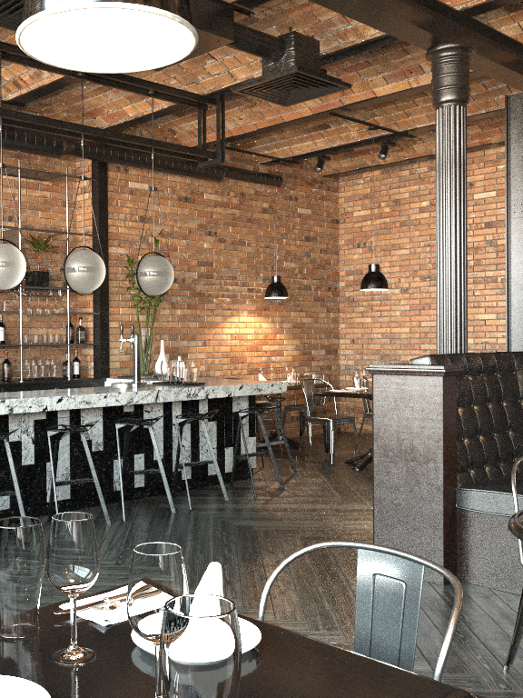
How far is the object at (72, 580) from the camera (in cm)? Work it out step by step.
Opposite edges: (72, 511), (72, 666)
Real span ≈ 26.7 cm
Span in the image = 666 − 511 = 155 px
Focal length ≈ 810 px
Distance = focal length × real span ÷ span in the image = 810 × 26.7 ÷ 155 = 139.5 cm
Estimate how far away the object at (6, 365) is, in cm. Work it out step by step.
Opposite edges: (7, 351), (6, 382)
Real span ≈ 30.2 cm
Span in the image = √((7 − 6)² + (382 − 351)²) = 31 px
Distance = focal length × real span ÷ span in the image = 810 × 30.2 ÷ 31 = 789.1 cm
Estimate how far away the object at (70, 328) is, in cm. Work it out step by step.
Opposite edges: (69, 316), (69, 344)
Real span ≈ 29.2 cm
Span in the image = 344 − 316 = 28 px
Distance = focal length × real span ÷ span in the image = 810 × 29.2 ÷ 28 = 844.7 cm
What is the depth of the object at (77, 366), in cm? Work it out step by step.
Opposite edges: (76, 349), (76, 379)
Real span ≈ 31.4 cm
Span in the image = 379 − 349 = 30 px
Distance = focal length × real span ÷ span in the image = 810 × 31.4 ÷ 30 = 847.8 cm
